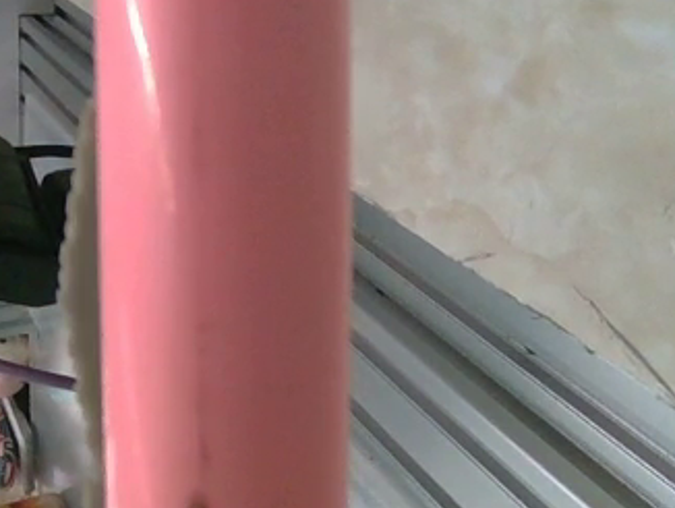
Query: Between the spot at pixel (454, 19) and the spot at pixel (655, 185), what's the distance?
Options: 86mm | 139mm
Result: 86mm
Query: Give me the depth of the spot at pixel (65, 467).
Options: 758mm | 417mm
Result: 758mm
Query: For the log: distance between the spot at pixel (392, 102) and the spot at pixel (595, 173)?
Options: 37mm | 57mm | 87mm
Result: 87mm
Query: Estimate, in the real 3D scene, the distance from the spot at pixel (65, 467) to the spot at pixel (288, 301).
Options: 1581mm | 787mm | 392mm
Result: 787mm
